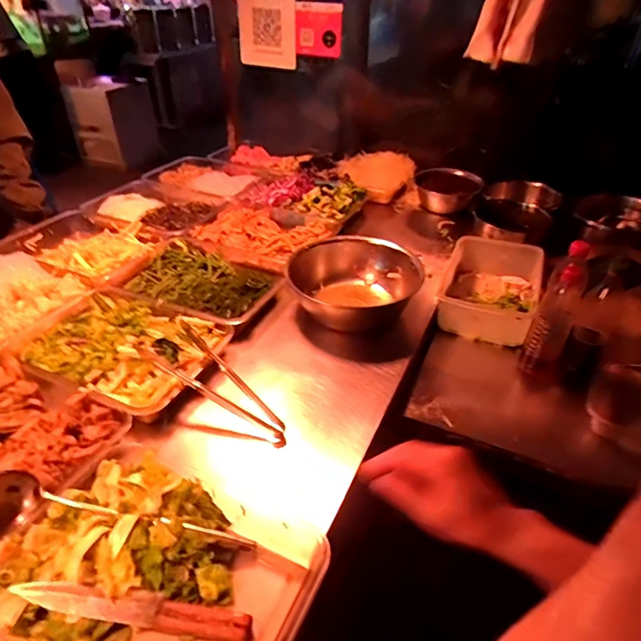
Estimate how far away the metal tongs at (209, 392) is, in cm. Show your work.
Edges: (136, 348), (283, 444)
Physical size ≈ 30.1 cm
Size in the image = √((283 − 136)² + (444 − 348)²) = 176 px
Focal length ≈ 480 px
Distance from the camera = focal length × physical size ÷ size in the image = 480 × 30.1 ÷ 176 = 82.1 cm
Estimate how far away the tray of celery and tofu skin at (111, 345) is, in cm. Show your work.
Edges: (19, 355), (229, 331)
Physical size ≈ 39.6 cm
Size in the image = √((229 − 19)² + (355 − 331)²) = 211 px
Distance from the camera = focal length × physical size ÷ size in the image = 480 × 39.6 ÷ 211 = 90.1 cm
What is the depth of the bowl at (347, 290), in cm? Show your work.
Edges: (285, 276), (425, 276)
Physical size ≈ 31.0 cm
Size in the image = 425 − 285 = 140 px
Distance from the camera = focal length × physical size ÷ size in the image = 480 × 31.0 ÷ 140 = 106.3 cm
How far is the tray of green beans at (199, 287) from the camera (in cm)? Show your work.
Edges: (142, 262), (262, 307)
Physical size ≈ 29.2 cm
Size in the image = √((262 − 142)² + (307 − 262)²) = 128 px
Distance from the camera = focal length × physical size ÷ size in the image = 480 × 29.2 ÷ 128 = 109.5 cm
